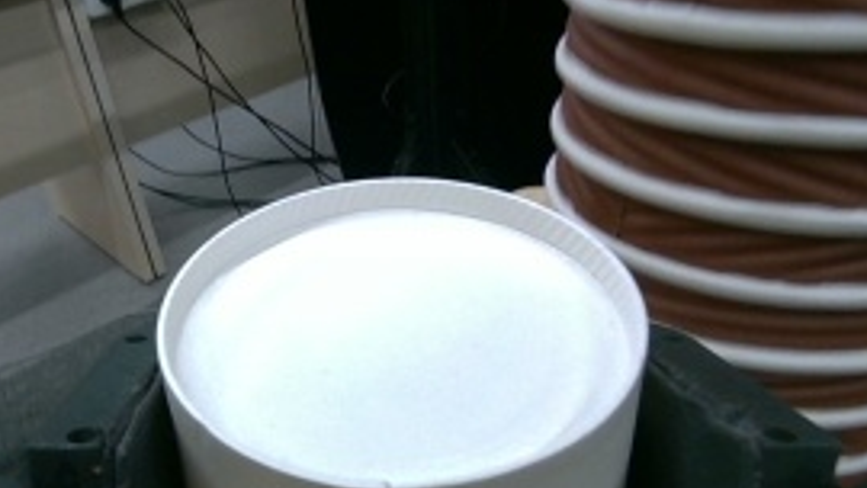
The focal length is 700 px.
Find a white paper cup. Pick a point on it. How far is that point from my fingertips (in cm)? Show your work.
Where the fingertips would meet: pixel (399, 361), depth ≈ 11.4 cm
White paper cup: pixel (402, 332), depth ≈ 8.6 cm
Forward = object depth - fingertip depth = 8.6 - 11.4 = -2.8 cm
Right of the fingertips ≈ -0.2 cm
Down from the fingertips ≈ -0.5 cm
Total distance = √(forward² + right² + down²) = √((-2.8)² + (-0.2)² + (-0.5)²) = 2.9 cm
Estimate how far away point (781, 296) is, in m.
0.117
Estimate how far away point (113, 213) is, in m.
1.569
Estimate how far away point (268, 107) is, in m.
1.827
